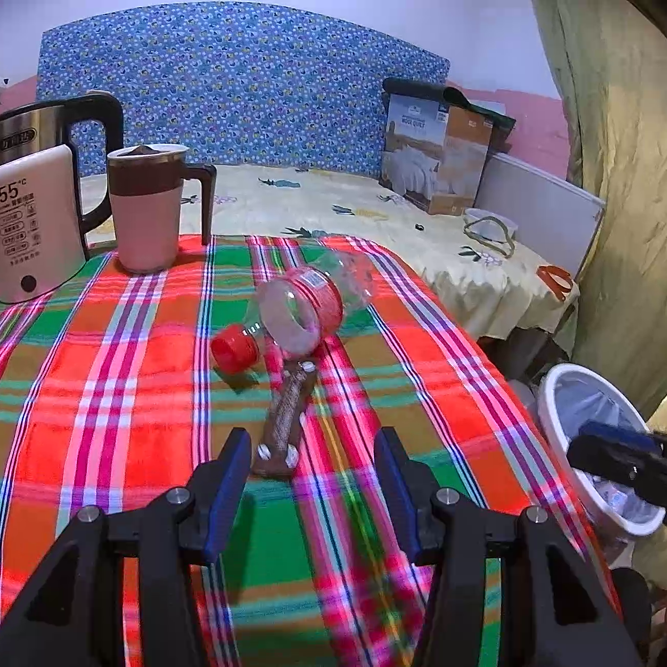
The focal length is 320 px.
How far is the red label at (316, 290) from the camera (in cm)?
23.0
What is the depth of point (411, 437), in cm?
19.6
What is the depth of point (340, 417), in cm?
20.1
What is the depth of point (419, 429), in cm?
20.2
